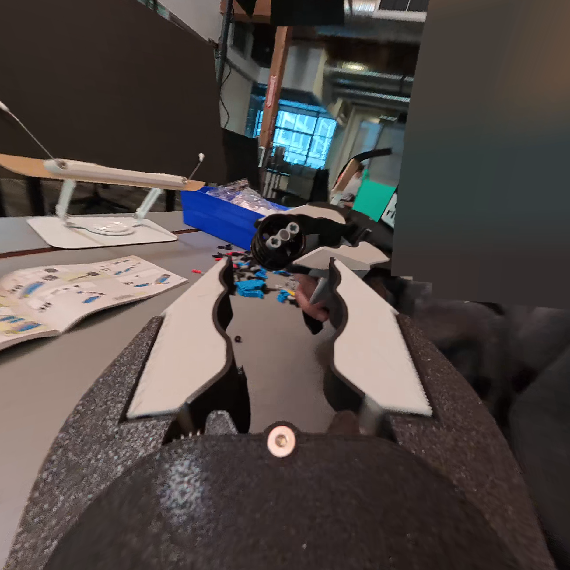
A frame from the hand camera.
- Where along the depth axis is the spot at <7, 488>, counting from the camera?
- approximately 14.8 centimetres
- Where along the depth axis is the spot at <184, 361>, counting from the camera?
- approximately 7.3 centimetres
- Where along the depth axis is the spot at <408, 289>, counting from the camera?
- approximately 31.1 centimetres
- Where along the depth axis is the spot at <349, 449>, counting from the camera?
- approximately 5.1 centimetres
